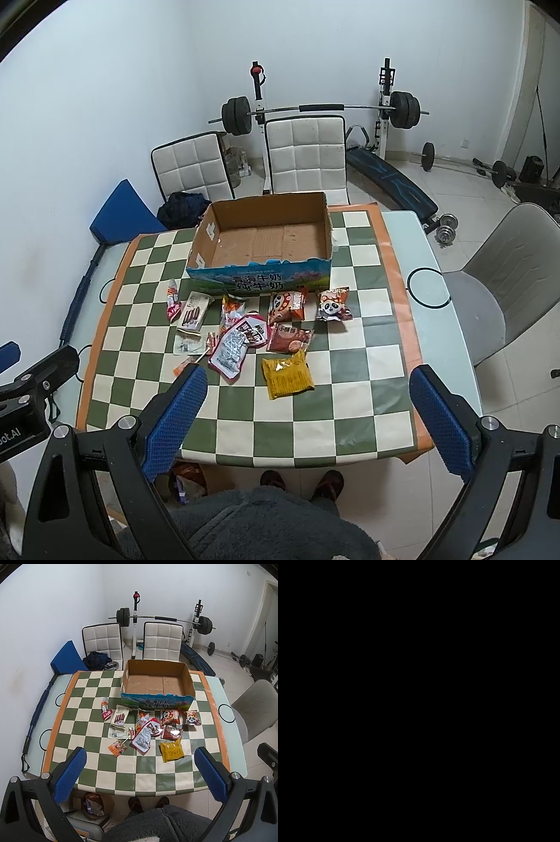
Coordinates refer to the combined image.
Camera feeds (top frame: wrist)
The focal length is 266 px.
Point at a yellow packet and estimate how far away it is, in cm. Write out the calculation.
Pixel: (288, 376)
Opposite edges: (264, 380), (309, 368)
Size in the image = √((309 − 264)² + (380 − 368)²) = 47 px
Actual size ≈ 9.2 cm
Depth = focal length × actual size ÷ size in the image = 266 × 9.2 ÷ 47 = 52.1 cm
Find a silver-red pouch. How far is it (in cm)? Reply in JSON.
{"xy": [232, 354], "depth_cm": 52.6}
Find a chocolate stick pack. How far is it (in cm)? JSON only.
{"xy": [193, 313], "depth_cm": 59.0}
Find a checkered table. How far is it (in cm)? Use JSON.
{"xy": [310, 423], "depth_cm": 46.5}
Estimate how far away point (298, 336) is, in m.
0.560
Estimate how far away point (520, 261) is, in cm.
72.8
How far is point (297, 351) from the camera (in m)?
0.536
